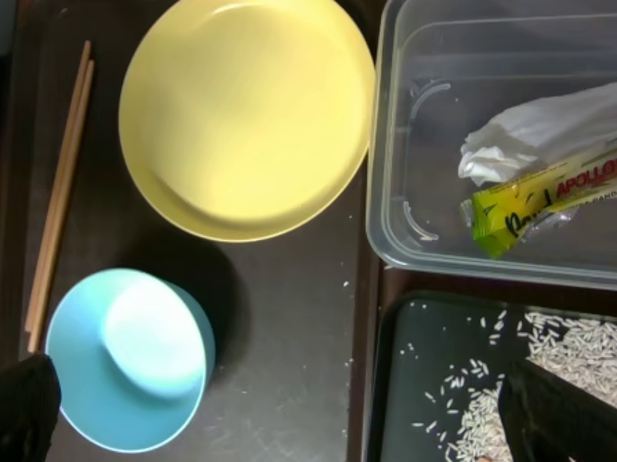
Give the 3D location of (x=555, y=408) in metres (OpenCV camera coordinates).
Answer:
(0.043, 0.031, 0.080)

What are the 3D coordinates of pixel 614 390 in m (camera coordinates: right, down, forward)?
(0.179, 0.094, 0.276)

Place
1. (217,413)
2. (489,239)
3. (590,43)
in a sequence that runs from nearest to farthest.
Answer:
(489,239) → (590,43) → (217,413)

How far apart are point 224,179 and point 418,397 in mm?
199

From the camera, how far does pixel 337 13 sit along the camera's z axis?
0.967ft

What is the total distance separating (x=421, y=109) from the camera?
0.981ft

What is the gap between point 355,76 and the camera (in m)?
0.307

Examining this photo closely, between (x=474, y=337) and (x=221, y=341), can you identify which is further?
(x=221, y=341)

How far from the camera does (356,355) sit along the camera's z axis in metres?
0.303

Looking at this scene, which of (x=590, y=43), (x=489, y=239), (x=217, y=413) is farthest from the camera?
(x=217, y=413)

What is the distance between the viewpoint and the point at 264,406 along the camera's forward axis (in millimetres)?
312

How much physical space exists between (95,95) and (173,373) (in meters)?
0.227

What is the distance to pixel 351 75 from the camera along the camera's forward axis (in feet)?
1.011

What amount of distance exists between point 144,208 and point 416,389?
0.233m

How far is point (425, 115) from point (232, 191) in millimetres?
141

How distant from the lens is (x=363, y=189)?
30.7cm

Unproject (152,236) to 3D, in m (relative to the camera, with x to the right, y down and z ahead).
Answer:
(-0.119, 0.004, 0.333)

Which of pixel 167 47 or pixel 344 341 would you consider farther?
pixel 167 47

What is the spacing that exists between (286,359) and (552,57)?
25.8 centimetres

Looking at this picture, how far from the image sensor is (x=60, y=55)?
1.163 feet

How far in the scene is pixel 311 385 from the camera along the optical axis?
0.307 meters

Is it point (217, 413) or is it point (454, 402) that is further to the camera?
point (217, 413)

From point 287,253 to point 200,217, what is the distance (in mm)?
69
